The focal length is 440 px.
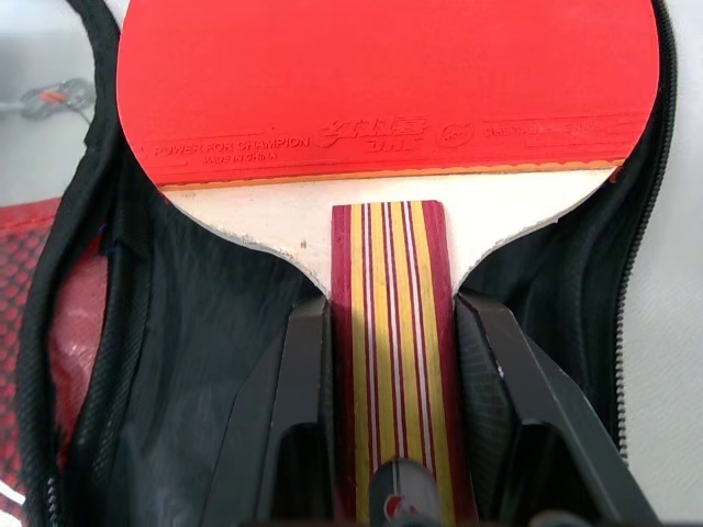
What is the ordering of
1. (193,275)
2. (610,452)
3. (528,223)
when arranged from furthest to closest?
1. (193,275)
2. (528,223)
3. (610,452)

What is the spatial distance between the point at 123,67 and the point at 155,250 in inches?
2.16

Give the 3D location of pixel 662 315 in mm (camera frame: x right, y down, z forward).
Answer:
(91, 15, 123)

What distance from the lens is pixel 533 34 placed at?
0.110 meters

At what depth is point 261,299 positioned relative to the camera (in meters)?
0.131

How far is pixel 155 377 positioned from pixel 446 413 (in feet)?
0.295

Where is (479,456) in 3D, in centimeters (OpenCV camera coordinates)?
(2.1, 3.1, 6.9)

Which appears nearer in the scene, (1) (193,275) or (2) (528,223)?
(2) (528,223)

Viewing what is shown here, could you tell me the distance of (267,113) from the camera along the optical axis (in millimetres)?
110

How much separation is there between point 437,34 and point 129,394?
131 mm

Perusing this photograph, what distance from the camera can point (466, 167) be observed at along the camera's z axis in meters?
0.104

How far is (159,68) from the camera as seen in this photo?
11.4cm

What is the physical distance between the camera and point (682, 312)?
0.123 metres

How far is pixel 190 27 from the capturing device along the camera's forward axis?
0.381 ft

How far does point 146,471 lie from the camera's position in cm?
11.7

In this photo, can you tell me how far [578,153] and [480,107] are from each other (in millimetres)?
26

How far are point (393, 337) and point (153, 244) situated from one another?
96 mm

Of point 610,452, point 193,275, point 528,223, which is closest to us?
point 610,452

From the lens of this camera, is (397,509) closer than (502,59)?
Yes

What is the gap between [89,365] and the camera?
125 millimetres

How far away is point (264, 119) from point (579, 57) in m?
0.082

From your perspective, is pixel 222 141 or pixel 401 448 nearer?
pixel 401 448

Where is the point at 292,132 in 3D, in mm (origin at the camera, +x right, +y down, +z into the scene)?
(-13, -33, 109)
